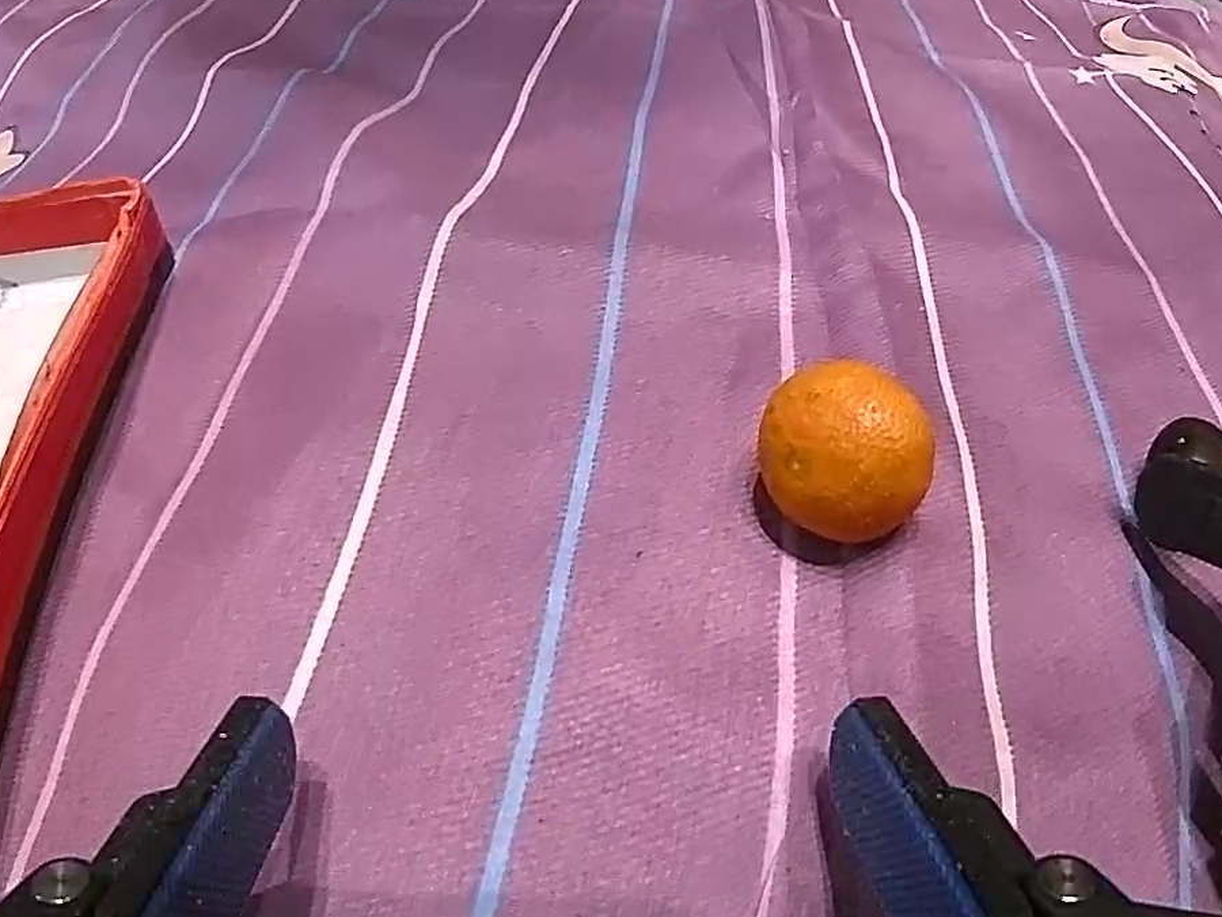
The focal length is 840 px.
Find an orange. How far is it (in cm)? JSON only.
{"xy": [843, 453], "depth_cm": 14.1}
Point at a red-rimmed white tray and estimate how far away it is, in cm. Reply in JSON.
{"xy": [26, 466], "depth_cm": 13.9}
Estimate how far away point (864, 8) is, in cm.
32.8
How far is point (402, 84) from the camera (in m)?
0.273
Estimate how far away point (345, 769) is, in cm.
13.3
